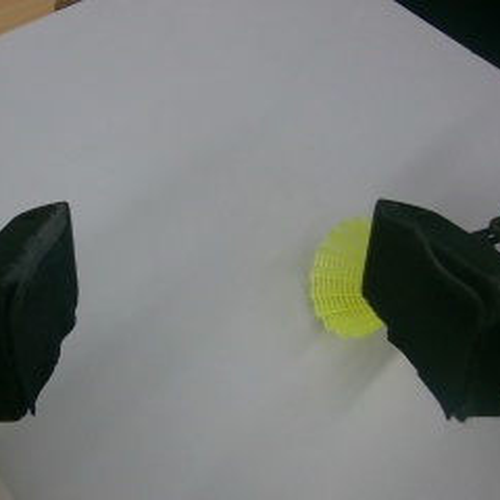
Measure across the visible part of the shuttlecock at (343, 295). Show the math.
Real size ≈ 6.6 cm
Opposite edges: (335, 226), (348, 335)
Apparent size = √((348 − 335)² + (335 − 226)²) = 110 px
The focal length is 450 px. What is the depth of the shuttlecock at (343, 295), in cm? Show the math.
Distance from the camera = focal length × real size ÷ apparent size = 450 × 6.6 ÷ 110 = 27.0 cm
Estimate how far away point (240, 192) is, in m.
0.31
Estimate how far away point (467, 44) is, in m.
0.45
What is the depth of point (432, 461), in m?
0.25
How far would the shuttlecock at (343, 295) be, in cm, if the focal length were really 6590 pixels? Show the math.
Distance from the camera = focal length × real size ÷ apparent size = 6590 × 6.6 ÷ 110 = 395.4 cm
